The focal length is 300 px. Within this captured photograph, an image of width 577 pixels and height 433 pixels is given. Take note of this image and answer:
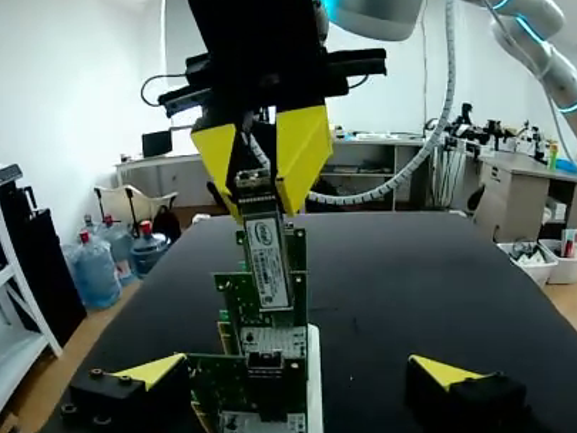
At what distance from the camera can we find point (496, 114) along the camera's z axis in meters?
2.521

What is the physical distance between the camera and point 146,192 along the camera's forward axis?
10.059 ft

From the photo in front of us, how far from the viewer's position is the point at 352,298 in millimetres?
406

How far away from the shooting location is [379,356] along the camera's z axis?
0.969 feet

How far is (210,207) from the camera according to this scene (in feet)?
10.697

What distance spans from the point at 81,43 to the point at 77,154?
1.023 m

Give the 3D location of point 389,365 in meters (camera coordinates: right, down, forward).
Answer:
(0.110, 0.159, 0.283)

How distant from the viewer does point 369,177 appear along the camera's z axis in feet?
9.492

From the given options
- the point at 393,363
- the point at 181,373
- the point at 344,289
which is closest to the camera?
the point at 181,373

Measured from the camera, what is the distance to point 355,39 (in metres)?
2.581

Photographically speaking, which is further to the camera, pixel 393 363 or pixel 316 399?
pixel 393 363

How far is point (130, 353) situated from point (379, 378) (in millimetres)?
297

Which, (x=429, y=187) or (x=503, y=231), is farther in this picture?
(x=429, y=187)

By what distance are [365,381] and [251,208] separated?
246 mm

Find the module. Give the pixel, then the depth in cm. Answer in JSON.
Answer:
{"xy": [269, 259], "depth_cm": 11.6}

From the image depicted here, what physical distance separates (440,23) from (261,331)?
11.514 feet

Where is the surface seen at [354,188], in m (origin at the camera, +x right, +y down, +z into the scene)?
(0.664, -0.290, 3.003)

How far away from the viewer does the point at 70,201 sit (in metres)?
1.904
